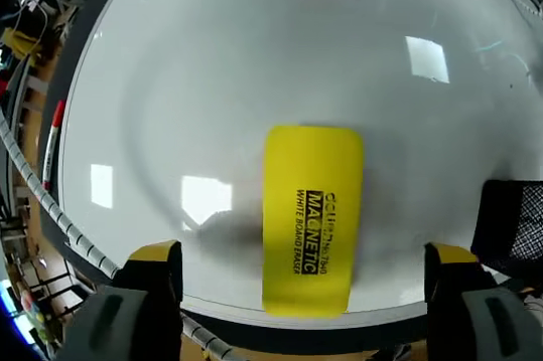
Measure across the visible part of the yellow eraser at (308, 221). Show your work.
Actual size ≈ 4.6 cm
Opposite edges: (263, 220), (358, 223)
Apparent size = √((358 - 263)² + (223 - 220)²) = 95 px
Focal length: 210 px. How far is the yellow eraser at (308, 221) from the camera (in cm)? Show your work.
Depth = focal length × actual size / apparent size = 210 × 4.6 / 95 = 10.2 cm
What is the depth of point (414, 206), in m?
0.129
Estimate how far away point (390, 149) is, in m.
0.131
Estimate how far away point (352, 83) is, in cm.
13.4
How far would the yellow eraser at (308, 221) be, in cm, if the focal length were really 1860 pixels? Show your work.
Depth = focal length × actual size / apparent size = 1860 × 4.6 / 95 = 90.1 cm
